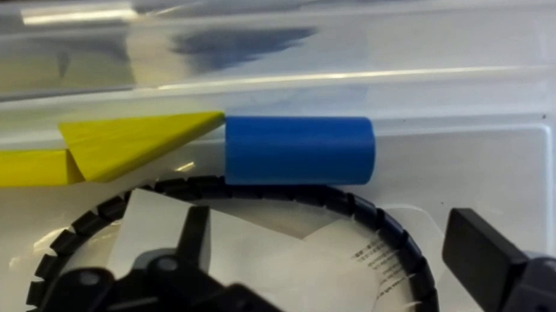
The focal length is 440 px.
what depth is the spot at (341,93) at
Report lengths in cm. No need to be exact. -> Its depth is about 21 centimetres.
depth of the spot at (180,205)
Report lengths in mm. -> Its depth is about 199 millimetres.
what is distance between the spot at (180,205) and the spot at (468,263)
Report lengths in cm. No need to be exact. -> 12 centimetres or so.
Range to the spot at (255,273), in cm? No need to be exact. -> Its depth is about 21 centimetres.
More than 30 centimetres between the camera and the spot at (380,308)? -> No
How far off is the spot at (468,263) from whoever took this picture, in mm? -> The camera is 146 millimetres from the spot at (468,263).
